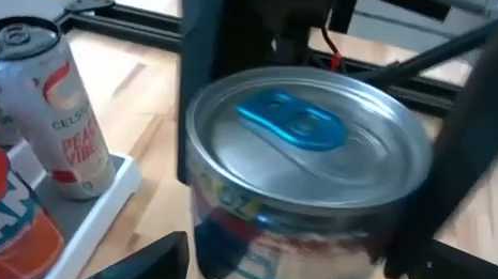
Estimate the can at column 25, row 59's real width, not how big it looks in the image.
[A] 0.054m [B] 0.205m [C] 0.106m

[A]

Compute the norm of the vector from the can at column 25, row 59 to the blue pull-tab at column 308, row 126.
[A] 0.641m [B] 0.229m [C] 0.383m [D] 0.137m

[B]

how long the can at column 25, row 59 in real life
[A] 0.159m [B] 0.721m [C] 0.338m

[A]

